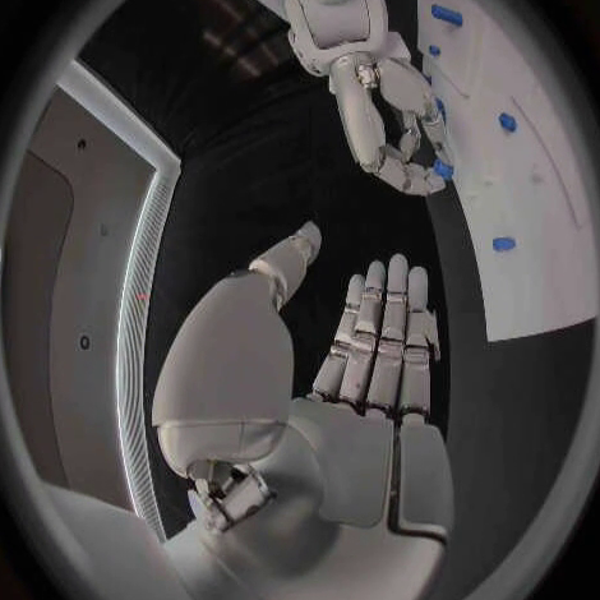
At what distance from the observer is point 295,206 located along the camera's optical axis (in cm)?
77.2

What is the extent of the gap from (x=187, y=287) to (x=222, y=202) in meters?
0.486

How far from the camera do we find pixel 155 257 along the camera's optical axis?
4.008 ft

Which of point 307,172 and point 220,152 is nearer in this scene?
point 307,172

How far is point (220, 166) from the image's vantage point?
3.651 feet

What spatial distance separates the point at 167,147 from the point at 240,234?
1.557 metres

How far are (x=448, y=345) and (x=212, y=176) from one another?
152.5cm

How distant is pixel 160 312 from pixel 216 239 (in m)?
0.635

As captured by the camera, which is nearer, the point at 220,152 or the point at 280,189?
the point at 280,189

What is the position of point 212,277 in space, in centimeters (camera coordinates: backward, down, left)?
(-88.5, -9.8, 47.5)

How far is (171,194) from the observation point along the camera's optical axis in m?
1.396

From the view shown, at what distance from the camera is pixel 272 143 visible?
94.9 centimetres

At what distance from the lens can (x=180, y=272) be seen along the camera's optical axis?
40.01 inches

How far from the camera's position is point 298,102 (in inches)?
38.39

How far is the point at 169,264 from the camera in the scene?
3.597 feet

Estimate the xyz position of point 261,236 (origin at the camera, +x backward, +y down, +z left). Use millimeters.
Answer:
(-811, -243, 186)

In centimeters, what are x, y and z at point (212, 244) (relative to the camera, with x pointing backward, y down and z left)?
(-94.1, -26.2, 51.4)

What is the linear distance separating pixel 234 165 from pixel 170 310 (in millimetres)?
908

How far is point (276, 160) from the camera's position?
35.38 inches

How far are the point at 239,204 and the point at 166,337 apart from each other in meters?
0.832
